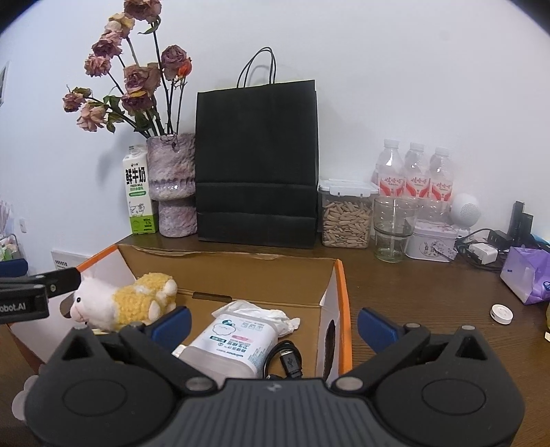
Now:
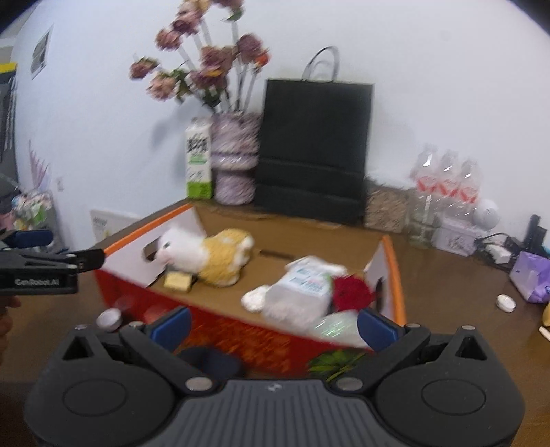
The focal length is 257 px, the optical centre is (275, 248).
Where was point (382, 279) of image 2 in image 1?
[333, 322]
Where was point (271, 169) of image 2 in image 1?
[210, 193]
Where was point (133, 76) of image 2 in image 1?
[67, 108]
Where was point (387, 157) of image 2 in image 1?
[342, 162]
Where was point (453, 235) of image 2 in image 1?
[429, 241]
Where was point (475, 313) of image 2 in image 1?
hidden
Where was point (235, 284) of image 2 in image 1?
hidden
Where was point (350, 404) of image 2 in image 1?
on the gripper
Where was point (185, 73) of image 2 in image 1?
[117, 98]
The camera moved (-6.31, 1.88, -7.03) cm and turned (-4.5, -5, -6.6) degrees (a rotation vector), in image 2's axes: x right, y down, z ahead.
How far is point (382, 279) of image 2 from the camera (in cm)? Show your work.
Same point in image 1: (333, 322)
Lens distortion: too large to triangulate
Depth by eye ~ 29.0 cm
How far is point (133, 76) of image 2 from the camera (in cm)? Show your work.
Same point in image 1: (67, 108)
Lens distortion: too large to triangulate
Depth by eye ~ 49.0 cm
